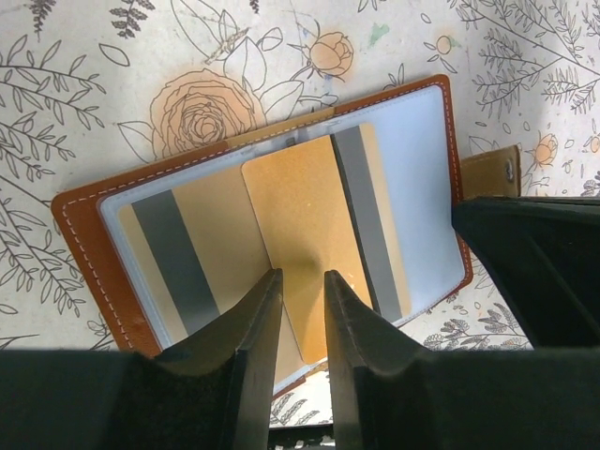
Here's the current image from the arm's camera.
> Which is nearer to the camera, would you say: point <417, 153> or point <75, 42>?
Point <75, 42>.
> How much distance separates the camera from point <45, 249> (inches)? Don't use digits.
Five inches.
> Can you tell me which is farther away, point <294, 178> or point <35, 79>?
Point <294, 178>.
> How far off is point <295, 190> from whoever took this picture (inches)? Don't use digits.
Six inches.
